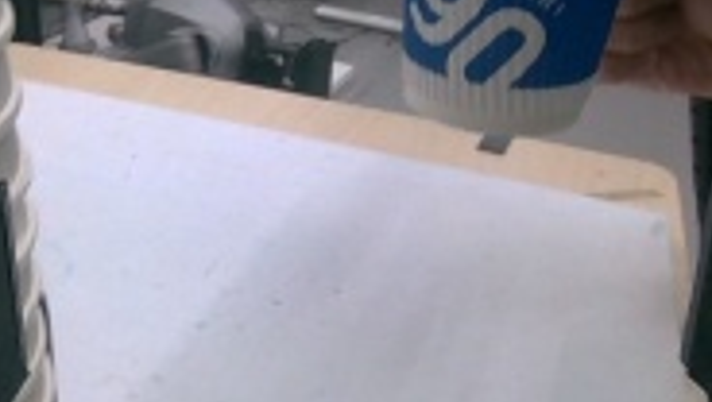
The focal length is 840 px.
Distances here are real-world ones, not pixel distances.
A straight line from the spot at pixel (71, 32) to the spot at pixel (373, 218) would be 191.6 centimeters long.
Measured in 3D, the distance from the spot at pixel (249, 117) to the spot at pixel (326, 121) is 5.9 centimeters.
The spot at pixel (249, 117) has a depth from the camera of 63.8 centimeters.
